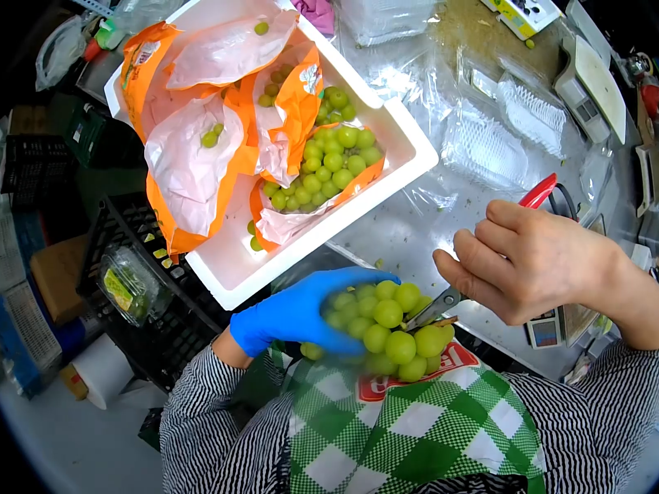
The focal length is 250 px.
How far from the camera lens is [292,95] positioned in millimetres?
305

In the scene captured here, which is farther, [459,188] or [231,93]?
[459,188]

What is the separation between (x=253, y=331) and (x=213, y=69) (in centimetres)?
49.0

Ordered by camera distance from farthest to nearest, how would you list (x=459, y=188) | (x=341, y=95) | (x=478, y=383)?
(x=459, y=188) → (x=341, y=95) → (x=478, y=383)

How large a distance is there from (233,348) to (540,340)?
0.790m

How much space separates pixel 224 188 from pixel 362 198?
0.596ft

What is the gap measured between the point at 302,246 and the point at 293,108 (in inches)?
7.75

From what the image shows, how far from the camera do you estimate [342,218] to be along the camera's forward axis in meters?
0.302

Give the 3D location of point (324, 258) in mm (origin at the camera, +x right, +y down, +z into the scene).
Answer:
(-13, 30, 665)

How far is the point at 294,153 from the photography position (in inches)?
13.84

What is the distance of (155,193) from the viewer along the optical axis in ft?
0.911

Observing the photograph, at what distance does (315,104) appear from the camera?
347 millimetres

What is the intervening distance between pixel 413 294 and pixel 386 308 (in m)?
0.029

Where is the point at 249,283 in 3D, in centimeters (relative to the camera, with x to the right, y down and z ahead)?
(-10.7, 4.8, 32.3)

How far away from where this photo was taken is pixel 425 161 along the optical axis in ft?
0.917

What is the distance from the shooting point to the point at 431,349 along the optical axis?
7.21 inches

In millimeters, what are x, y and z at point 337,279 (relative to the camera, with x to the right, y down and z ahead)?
(8, 32, 251)

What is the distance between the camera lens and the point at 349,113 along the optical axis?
0.385 metres

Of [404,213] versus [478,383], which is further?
[404,213]

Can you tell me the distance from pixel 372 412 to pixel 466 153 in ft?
1.410

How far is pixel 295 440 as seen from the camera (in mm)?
153

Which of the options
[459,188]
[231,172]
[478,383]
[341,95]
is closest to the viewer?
[478,383]
